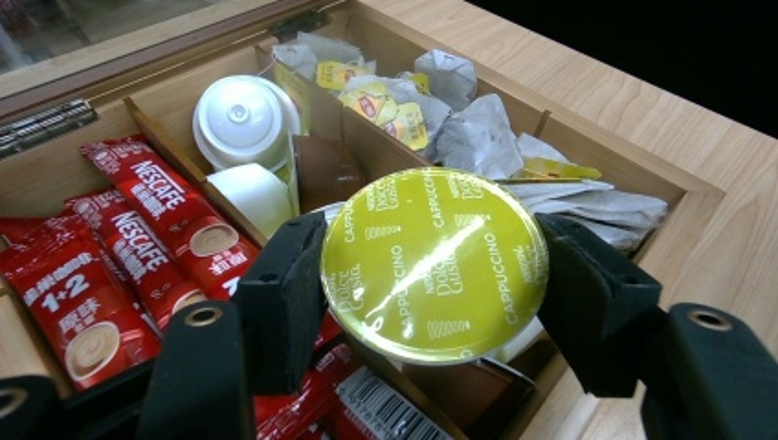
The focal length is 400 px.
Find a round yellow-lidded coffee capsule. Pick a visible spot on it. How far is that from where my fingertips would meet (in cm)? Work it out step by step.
Where the fingertips would meet: pixel (423, 246), depth ≈ 11.4 cm
Round yellow-lidded coffee capsule: pixel (435, 253), depth ≈ 8.0 cm
Ahead = object depth - fingertip depth = 8.0 - 11.4 = -3.4 cm
Right of the fingertips ≈ 0.0 cm
Down from the fingertips ≈ -0.1 cm
Total distance = √(ahead² + right² + down²) = √((-3.4)² + 0.0² + (-0.1)²) = 3.4 cm
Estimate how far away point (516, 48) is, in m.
0.369
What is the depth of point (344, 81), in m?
0.226
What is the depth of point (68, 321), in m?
0.115
